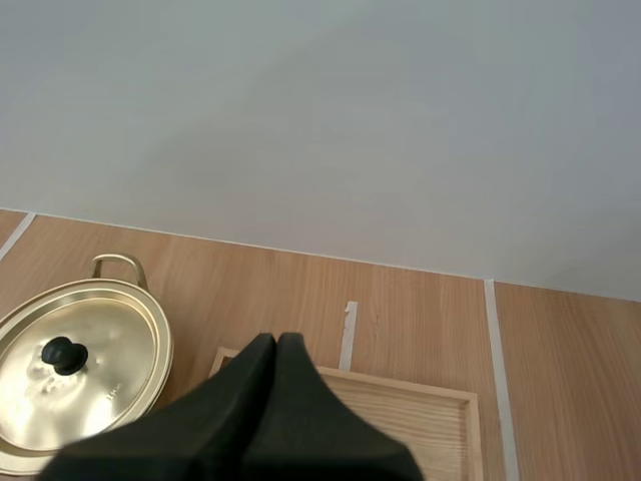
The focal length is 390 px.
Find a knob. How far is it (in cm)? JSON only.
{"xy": [67, 356], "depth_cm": 31.6}
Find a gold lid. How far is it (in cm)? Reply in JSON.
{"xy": [87, 348], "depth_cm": 33.9}
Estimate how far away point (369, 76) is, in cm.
30.2
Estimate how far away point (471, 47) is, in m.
0.273
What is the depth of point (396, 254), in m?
0.473
